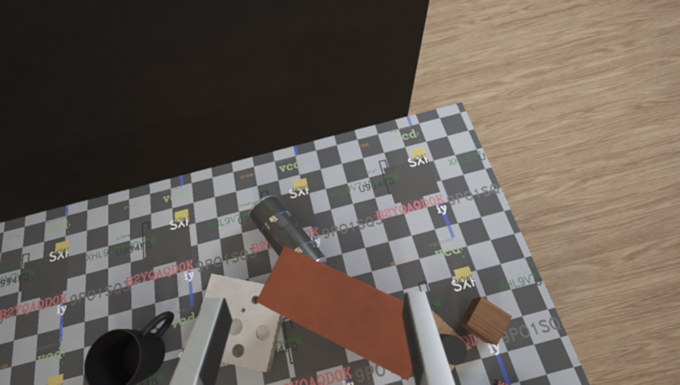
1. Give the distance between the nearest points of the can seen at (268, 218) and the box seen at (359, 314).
around 5 millimeters
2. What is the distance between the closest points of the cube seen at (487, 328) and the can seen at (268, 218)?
around 206 millimeters
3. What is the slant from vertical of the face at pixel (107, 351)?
around 6 degrees
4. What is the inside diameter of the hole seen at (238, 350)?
around 17 millimeters
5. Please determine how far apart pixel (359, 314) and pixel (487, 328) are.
around 245 millimeters
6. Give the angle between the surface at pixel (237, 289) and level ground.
around 0 degrees
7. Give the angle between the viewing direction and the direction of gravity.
around 21 degrees
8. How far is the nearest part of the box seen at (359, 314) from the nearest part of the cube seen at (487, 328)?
around 75 millimeters
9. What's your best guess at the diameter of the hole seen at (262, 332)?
around 20 millimeters
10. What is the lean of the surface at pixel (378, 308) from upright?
around 90 degrees
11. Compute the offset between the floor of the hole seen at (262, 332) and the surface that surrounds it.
around 5 millimeters
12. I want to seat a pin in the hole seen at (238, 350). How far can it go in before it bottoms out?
around 15 millimeters
